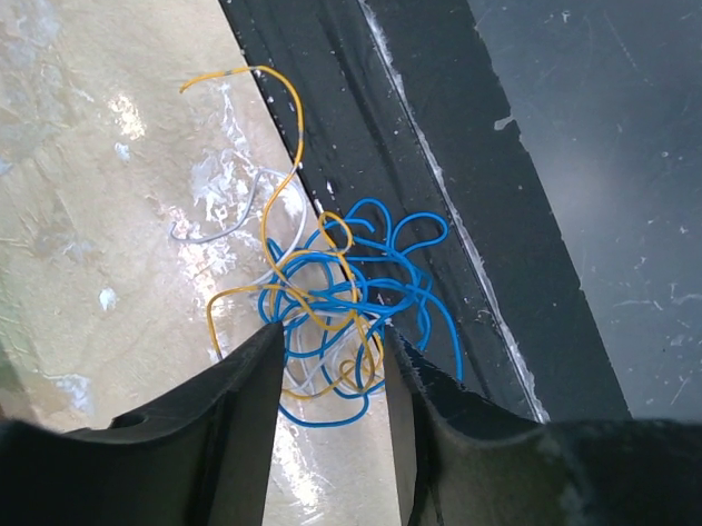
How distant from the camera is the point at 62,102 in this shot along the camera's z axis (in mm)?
201

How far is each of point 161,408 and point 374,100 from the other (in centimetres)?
17.6

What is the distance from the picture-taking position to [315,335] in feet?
0.717

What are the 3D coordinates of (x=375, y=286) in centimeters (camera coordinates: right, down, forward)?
(1.2, 1.2, 21.8)

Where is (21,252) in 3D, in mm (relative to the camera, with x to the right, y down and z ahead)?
(-153, -5, 202)

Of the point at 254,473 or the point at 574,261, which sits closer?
the point at 254,473

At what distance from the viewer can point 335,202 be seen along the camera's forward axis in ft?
0.704

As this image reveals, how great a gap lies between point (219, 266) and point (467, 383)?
0.457ft

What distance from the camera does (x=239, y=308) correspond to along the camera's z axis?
21.4cm

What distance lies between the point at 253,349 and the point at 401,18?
0.178 metres

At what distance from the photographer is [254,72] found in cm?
20.9

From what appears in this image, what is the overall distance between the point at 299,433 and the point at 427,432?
169mm

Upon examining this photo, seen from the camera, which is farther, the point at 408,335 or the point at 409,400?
the point at 408,335

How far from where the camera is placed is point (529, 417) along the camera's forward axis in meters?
0.227

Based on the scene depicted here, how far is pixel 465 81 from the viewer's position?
0.215 m

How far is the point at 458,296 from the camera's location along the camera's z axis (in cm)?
22.1

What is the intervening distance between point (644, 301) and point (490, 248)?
93 millimetres

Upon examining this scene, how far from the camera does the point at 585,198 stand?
22.4 cm

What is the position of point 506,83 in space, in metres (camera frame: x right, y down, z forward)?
(0.079, -0.090, 0.217)

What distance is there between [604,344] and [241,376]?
20.8cm

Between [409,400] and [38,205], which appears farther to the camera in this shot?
[38,205]
